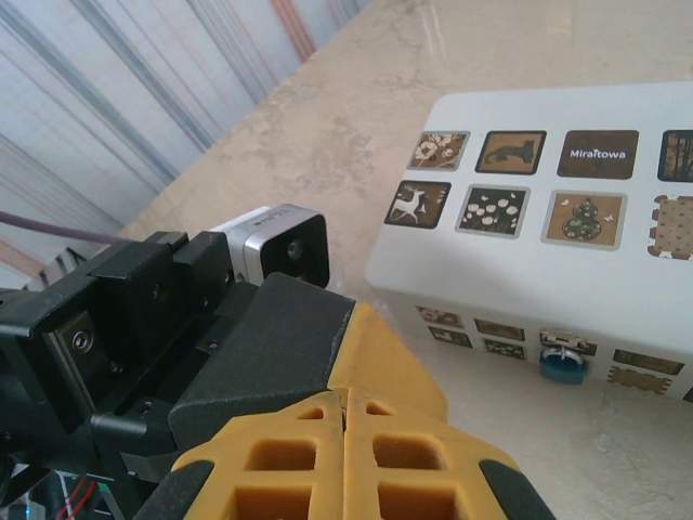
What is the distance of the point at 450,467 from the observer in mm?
63

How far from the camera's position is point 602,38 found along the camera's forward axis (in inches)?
16.68

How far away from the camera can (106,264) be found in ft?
0.368

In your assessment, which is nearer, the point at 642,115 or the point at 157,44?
the point at 642,115

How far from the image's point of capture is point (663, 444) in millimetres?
240

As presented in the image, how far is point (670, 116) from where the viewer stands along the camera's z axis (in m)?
0.252

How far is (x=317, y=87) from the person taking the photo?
1.897 feet

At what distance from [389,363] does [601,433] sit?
215mm

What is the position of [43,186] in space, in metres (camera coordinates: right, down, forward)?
(-0.394, -0.093, 0.555)

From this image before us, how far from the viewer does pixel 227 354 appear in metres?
0.108

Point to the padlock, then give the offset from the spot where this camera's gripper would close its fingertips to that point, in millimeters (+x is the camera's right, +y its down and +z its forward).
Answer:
(563, 365), offset (128, 30, 155)

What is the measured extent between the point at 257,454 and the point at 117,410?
53 mm

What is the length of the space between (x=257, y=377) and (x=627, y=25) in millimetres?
511

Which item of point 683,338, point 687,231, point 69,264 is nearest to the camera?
point 683,338

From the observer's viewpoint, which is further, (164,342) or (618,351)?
(618,351)

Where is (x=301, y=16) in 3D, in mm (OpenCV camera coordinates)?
(-66, -377, 664)

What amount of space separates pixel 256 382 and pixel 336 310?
0.033 metres

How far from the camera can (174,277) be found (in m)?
0.125
